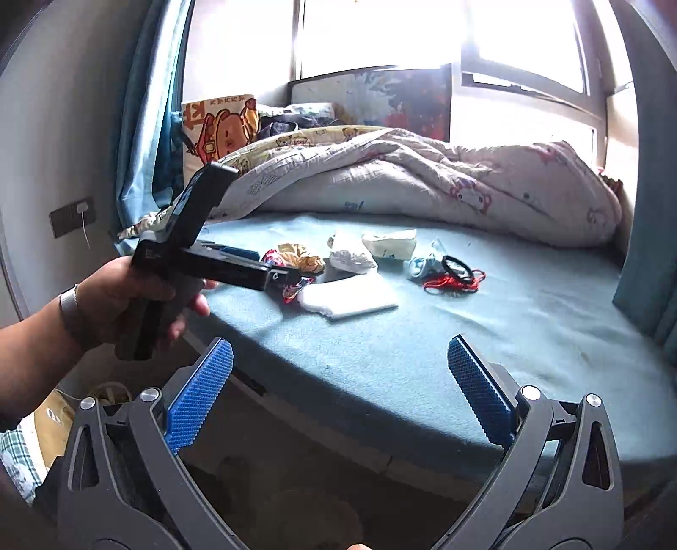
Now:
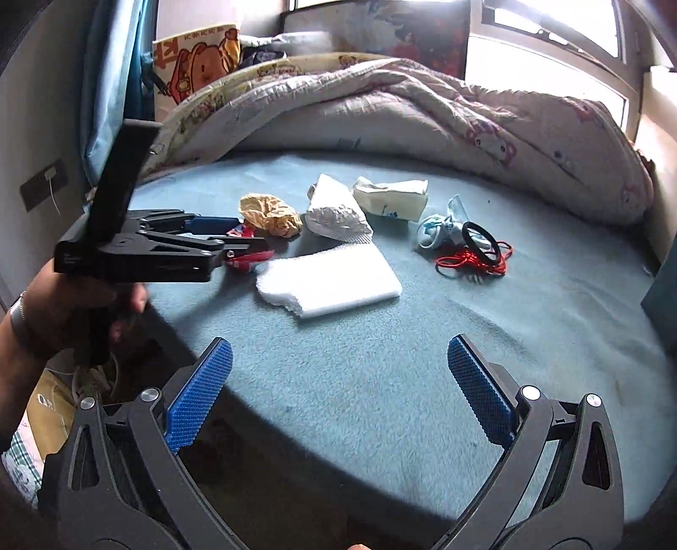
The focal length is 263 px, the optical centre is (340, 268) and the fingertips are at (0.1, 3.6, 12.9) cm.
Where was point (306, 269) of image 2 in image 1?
[333, 289]
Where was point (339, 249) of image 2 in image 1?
[354, 278]
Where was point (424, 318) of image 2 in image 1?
[417, 318]
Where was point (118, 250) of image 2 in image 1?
[198, 253]
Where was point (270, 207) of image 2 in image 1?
[301, 251]
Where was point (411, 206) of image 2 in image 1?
[404, 249]
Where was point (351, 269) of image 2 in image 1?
[363, 289]
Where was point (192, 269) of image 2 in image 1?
[252, 279]
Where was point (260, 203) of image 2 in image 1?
[293, 248]
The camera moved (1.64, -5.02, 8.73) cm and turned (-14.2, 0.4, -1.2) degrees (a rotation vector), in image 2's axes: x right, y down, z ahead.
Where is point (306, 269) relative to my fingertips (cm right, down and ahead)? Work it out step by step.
Same point in image 1: (333, 289)
Lens distortion: small
Without the rotation = (333, 289) rotated by (14.2, -0.4, 1.2) degrees = (331, 223)
Shift in y = 223 - 269 = -46 px
Pixels from centre = 223 - 268 = -45 px
Depth = (focal length * move down - pixels from centre * move ahead) / shift = (263 * (-5.02) - (-45) * 8.73) / (-46) = (-1320.26 - (-392.85)) / (-46) = -927.41 / (-46) = 20.2 cm
Right of the camera = (x - centre x) * depth / focal length = (306 - 340) * 20.2 / 263 = -2.6 cm
Down from the camera = (y - centre y) * depth / focal length = (269 - 268) * 20.2 / 263 = 0.1 cm
From the fingertips = (right, down, depth) - fingertips = (-2.6, 0.1, 20.2) - (0.1, 3.6, 12.9) = (-2.7, -3.5, 7.3) cm
Between the fingers? no
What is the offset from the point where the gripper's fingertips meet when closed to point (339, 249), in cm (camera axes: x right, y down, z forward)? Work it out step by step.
Same point in image 1: (354, 278)
Lens distortion: small
Without the rotation = (354, 278) rotated by (14.2, -0.4, 1.2) degrees = (353, 212)
Shift in y = 212 - 249 = -37 px
Pixels from centre = 212 - 268 = -56 px
Depth = (focal length * move down - pixels from centre * move ahead) / shift = (263 * (-5.02) - (-56) * 8.73) / (-37) = (-1320.26 - (-488.88)) / (-37) = -831.38 / (-37) = 22.5 cm
Right of the camera = (x - centre x) * depth / focal length = (339 - 340) * 22.5 / 263 = -0.1 cm
Down from the camera = (y - centre y) * depth / focal length = (249 - 268) * 22.5 / 263 = -1.6 cm
From the fingertips = (right, down, depth) - fingertips = (-0.1, -1.6, 22.5) - (0.1, 3.6, 12.9) = (-0.2, -5.2, 9.6) cm
Between the fingers? no
